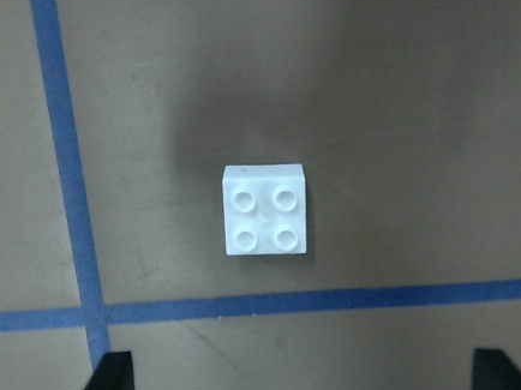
- gripper translation to the block seen at (x=263, y=196): 1.2 cm left / 3.6 cm up / 5.9 cm forward
